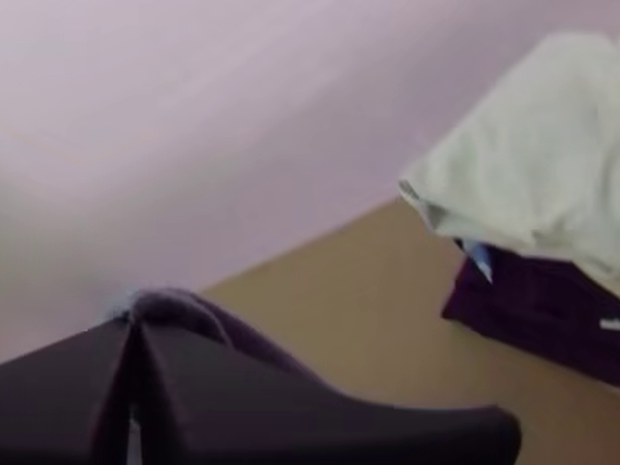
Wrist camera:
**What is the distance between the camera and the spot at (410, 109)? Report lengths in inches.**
Looks like 29.3 in.

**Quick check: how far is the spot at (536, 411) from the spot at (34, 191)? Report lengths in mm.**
Best guess: 793 mm.

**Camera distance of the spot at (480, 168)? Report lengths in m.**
Around 0.412 m.

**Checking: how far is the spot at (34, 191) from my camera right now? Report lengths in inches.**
32.2 in, roughly.

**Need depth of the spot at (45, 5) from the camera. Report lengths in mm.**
606 mm, roughly.

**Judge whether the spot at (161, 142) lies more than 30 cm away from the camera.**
Yes.

